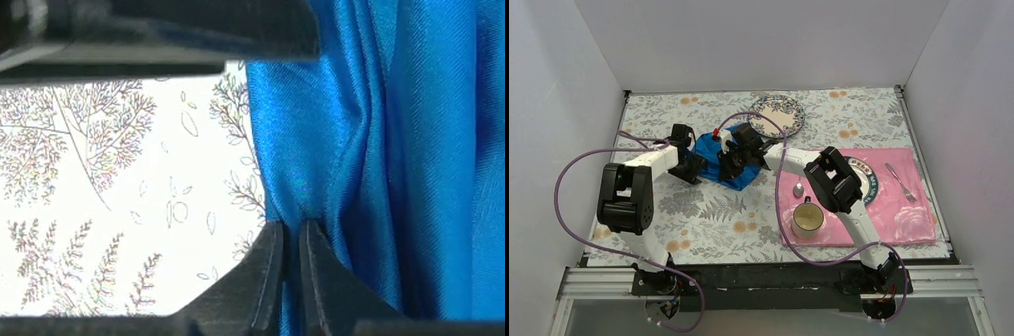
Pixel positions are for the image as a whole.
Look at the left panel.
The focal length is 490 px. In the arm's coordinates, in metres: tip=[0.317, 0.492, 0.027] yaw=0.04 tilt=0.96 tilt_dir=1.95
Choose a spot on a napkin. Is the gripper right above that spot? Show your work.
Napkin: pixel (497, 114)
Going straight down, the gripper lands at: (305, 229)
Offset right in the image: about 0.057 m
Offset up in the image: about 0.034 m
Image right, in the arm's axes = (cos(yaw), sin(yaw)) = (cos(0.04), sin(0.04)) = (0.999, 0.040)
Image up, in the arm's axes = (-sin(yaw), cos(yaw)) = (-0.040, 0.999)
Move = offset right * image right + offset up * image up = 0.057 * (0.999, 0.040) + 0.034 * (-0.040, 0.999) = (0.056, 0.036) m
Goal = tip + move = (0.317, 0.492) + (0.056, 0.036) = (0.373, 0.528) m
Distance to move = sqrt(0.056^2 + 0.036^2) = 0.067 m
Lined up (within 0.02 m)? 0.067 >= 0.02, so no
